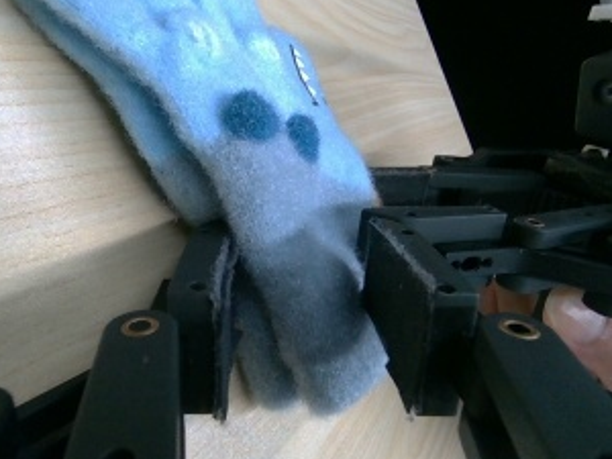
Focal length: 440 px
Is the surface at (484, 266) nearer the camera than the surface at (58, 88), or is it the reverse? -> the surface at (58, 88)
distance from camera to the surface at (319, 225)? (in inches) -> 4.3 inches
How far is the surface at (578, 162) from where the picture was taken? (in inches) -> 7.0 inches
Let me know the depth of the surface at (447, 131). (in inches) -> 13.9 inches
From the camera, how far is the surface at (274, 182)? (in inches) -> 4.0 inches
From the camera, how far is the surface at (323, 225)? (in inches) -> 4.4 inches
Estimate the distance that separates the surface at (323, 225) and the surface at (578, 162). (in inches) -> 4.8 inches
If I drew a straight line from the surface at (58, 88) to the surface at (484, 266), how long would it be? (in inches) -> 4.2 inches
